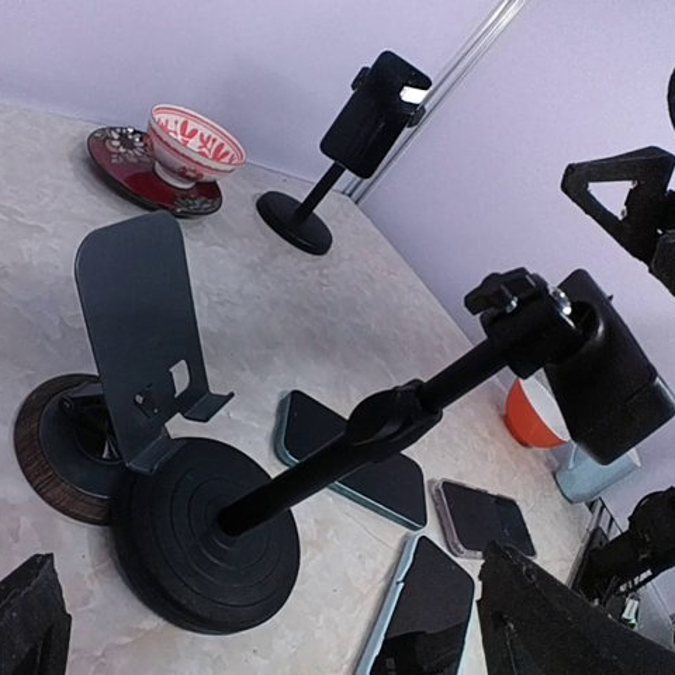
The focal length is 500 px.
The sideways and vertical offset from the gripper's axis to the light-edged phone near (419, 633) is ten centimetres right and twenty-one centimetres down.
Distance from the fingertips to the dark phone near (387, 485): thirty centimetres.
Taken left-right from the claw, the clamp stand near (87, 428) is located nine centimetres left.
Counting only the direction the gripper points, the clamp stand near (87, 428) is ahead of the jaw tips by fourteen centimetres.
